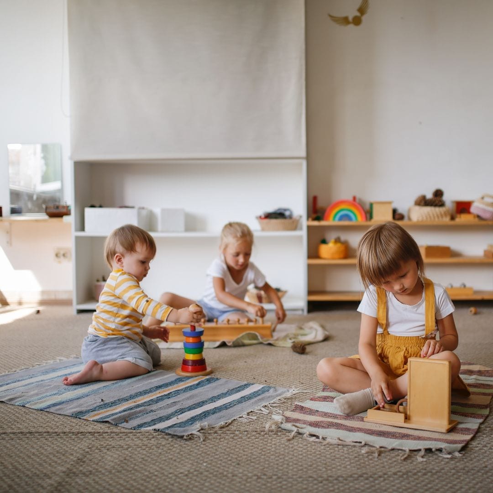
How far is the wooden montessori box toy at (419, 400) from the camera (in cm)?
124.2
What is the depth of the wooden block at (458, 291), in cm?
313.5
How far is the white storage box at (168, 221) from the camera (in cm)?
321.1
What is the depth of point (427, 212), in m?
3.127
